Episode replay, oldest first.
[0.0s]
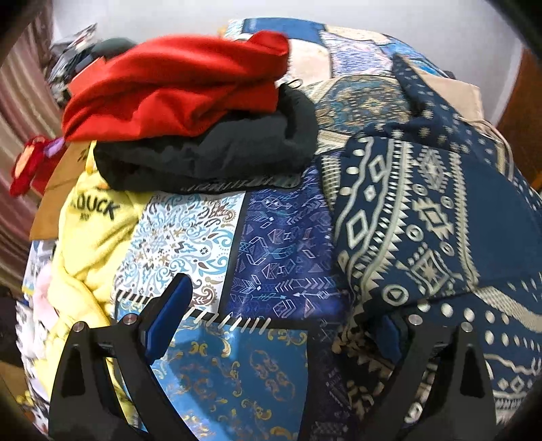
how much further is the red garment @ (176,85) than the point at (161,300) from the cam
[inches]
2.2 in
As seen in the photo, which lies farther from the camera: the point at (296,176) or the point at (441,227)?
the point at (296,176)
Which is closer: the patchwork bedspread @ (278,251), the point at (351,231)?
the point at (351,231)
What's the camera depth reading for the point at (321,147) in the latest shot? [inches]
9.1 in
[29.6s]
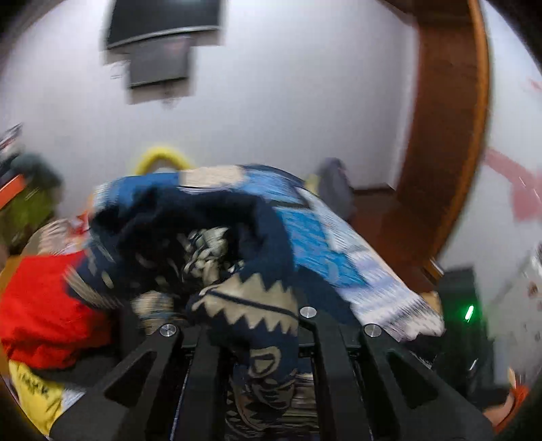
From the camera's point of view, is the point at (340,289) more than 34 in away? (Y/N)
N
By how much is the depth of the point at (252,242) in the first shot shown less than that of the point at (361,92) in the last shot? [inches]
44.0 in
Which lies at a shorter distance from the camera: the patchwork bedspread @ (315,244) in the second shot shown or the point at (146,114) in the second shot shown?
the patchwork bedspread @ (315,244) in the second shot shown
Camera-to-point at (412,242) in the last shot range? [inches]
51.5 in
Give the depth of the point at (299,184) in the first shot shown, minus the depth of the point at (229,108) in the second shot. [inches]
-35.7 in
